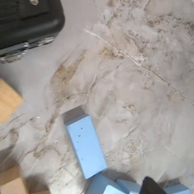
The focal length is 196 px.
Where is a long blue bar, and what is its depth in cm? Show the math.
Position in the image: (86, 146)
Opposite edges: (76, 117), (96, 173)
Apparent size = sqrt((96 - 76)^2 + (173 - 117)^2) = 59 px
Actual size ≈ 6.3 cm
Distance from the camera = focal length * actual size / apparent size = 196 * 6.3 / 59 = 20.9 cm
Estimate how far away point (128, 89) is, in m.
0.250
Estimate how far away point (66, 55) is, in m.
0.230
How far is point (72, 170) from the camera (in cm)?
22.8
